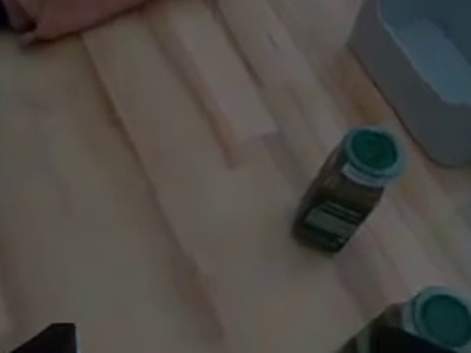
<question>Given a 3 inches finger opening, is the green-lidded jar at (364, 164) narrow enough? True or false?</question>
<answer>true</answer>
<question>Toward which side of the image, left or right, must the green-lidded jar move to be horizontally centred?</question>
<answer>left</answer>
